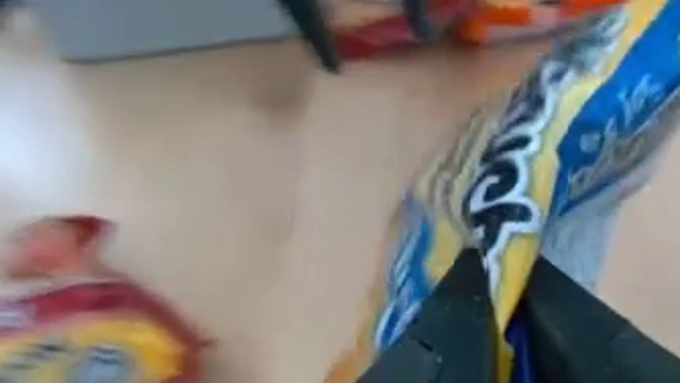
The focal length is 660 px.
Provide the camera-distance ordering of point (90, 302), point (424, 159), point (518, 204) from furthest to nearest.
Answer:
1. point (424, 159)
2. point (90, 302)
3. point (518, 204)

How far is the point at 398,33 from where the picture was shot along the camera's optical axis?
368 mm

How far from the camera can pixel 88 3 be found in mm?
388

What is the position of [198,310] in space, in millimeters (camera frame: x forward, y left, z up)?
(282, 57, -49)

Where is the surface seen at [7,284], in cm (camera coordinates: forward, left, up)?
(26.0, 12.1, -3.4)

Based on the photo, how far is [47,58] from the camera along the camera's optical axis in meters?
0.435

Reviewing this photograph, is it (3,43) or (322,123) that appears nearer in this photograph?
(322,123)

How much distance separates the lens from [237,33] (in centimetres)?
40.4

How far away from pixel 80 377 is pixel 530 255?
7.66 inches

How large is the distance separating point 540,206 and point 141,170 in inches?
11.15

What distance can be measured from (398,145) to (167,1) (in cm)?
16.2

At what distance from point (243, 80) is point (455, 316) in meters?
0.325

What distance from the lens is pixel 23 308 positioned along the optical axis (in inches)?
9.94

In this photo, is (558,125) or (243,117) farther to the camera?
(243,117)

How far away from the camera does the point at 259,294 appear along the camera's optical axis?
0.929ft

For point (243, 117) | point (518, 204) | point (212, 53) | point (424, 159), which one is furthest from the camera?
point (212, 53)

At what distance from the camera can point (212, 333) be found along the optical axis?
0.274 m

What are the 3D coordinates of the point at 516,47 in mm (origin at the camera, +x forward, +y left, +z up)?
(367, -101, 82)

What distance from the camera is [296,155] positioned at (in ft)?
1.104

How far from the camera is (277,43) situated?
1.336 ft

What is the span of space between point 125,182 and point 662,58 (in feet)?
0.941

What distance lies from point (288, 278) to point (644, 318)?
5.69 inches

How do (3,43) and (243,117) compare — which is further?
(3,43)
